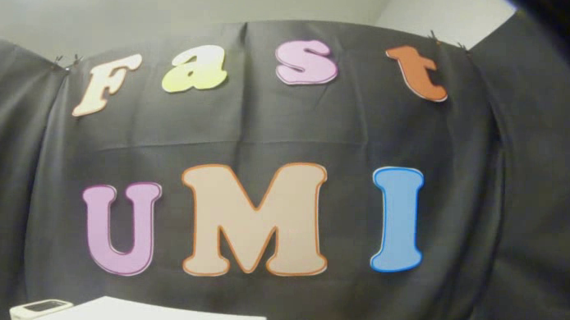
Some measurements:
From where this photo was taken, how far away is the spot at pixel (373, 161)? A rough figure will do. 71 cm or so.
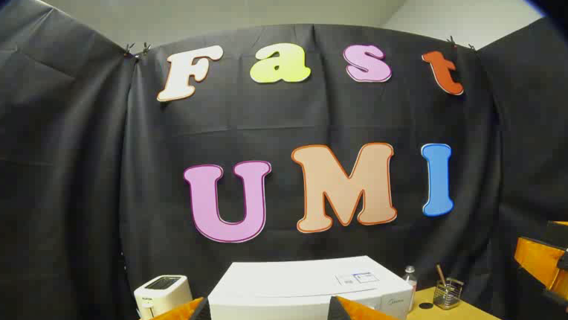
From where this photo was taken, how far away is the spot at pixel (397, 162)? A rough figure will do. 82 cm or so.
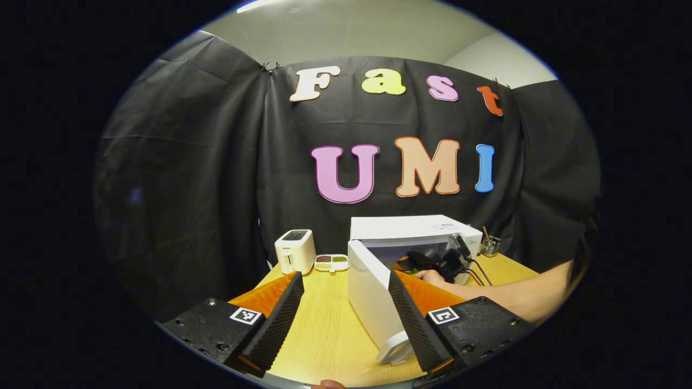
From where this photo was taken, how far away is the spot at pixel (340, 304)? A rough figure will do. 45 cm or so.
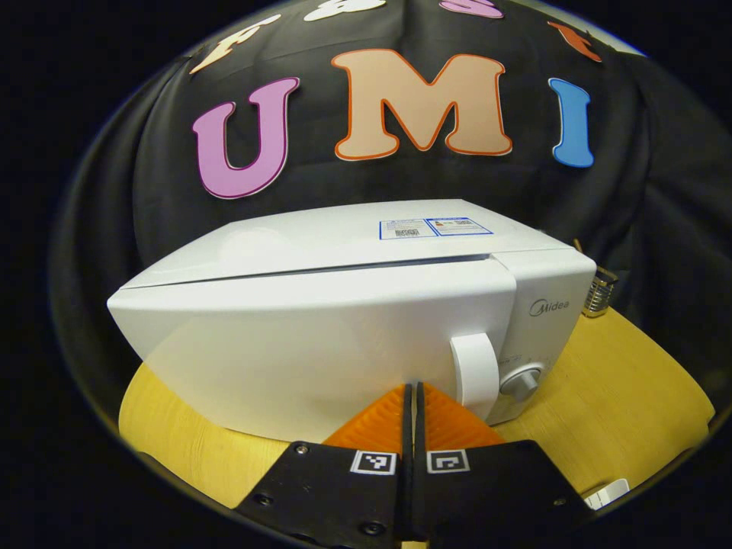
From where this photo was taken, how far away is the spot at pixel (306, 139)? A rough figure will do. 41 cm or so.
